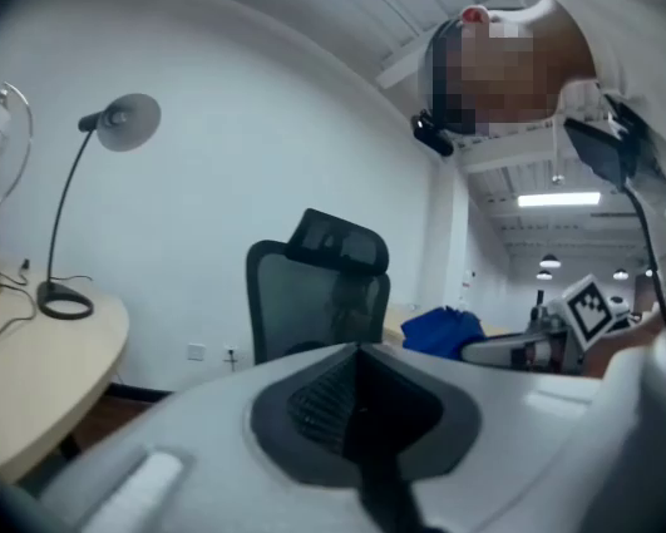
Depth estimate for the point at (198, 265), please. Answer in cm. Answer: I'd estimate 78.8 cm.
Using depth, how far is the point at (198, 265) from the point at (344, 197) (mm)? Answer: They're about 927 mm apart.
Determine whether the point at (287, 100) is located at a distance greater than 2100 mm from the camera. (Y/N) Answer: N
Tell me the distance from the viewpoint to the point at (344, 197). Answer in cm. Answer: Maybe 119.4 cm.
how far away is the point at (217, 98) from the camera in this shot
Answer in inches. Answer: Estimated at 26.7 in.
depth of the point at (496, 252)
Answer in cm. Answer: Somewhere near 353.3 cm.
